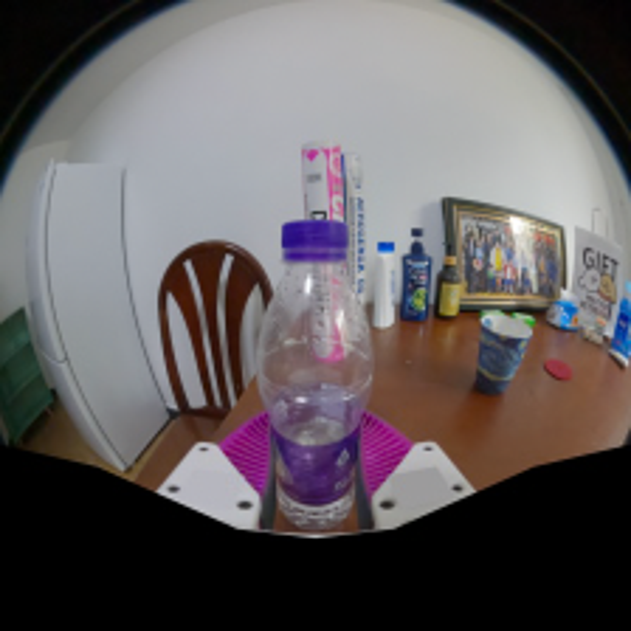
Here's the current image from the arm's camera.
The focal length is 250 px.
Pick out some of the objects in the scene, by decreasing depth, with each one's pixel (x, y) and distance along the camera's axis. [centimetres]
1. brown wooden chair: [192, 277], 77.1 cm
2. blue bottle: [415, 294], 58.1 cm
3. dark glass bottle: [449, 285], 57.1 cm
4. white bottle: [384, 283], 54.4 cm
5. pink and white box: [319, 161], 33.1 cm
6. blue patterned cup: [502, 339], 25.9 cm

